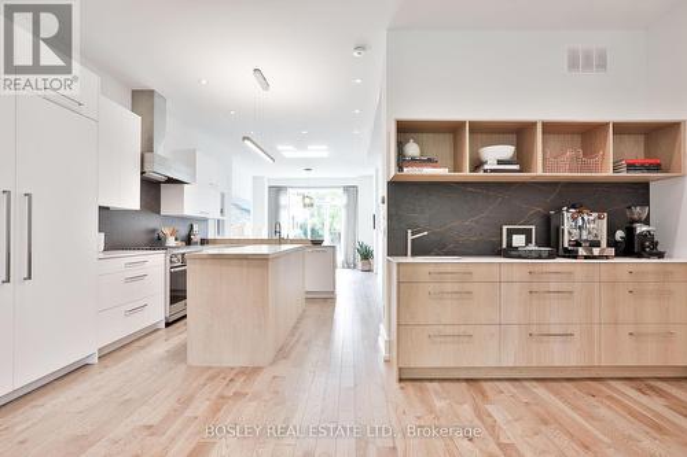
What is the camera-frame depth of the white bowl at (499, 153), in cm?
310.2
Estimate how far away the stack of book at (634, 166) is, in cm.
308.0
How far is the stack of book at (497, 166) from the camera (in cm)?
306.1
